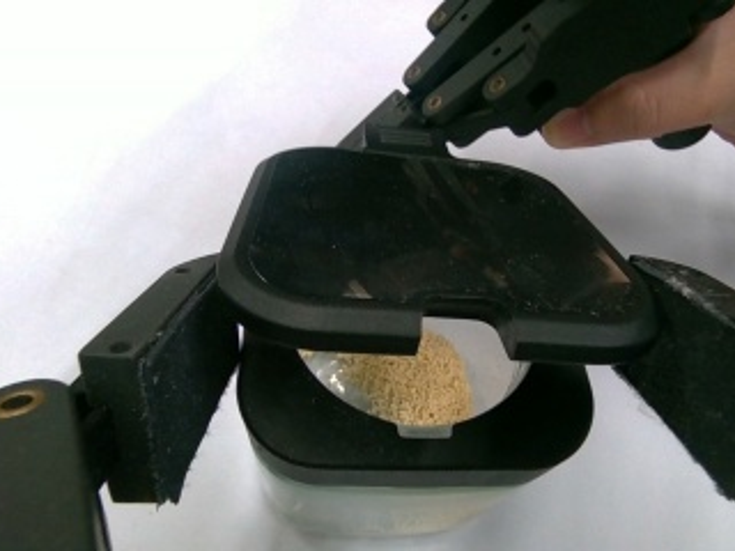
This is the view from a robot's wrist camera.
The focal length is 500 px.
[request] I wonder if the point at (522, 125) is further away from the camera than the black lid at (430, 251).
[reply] yes
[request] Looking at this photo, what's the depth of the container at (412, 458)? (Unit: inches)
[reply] 3.7 in
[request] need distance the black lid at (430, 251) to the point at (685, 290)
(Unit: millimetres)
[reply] 43 mm
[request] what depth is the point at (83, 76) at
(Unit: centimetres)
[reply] 26.5 cm
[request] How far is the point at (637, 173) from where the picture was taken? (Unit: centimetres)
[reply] 27.5 cm
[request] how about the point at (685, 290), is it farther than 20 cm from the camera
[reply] no
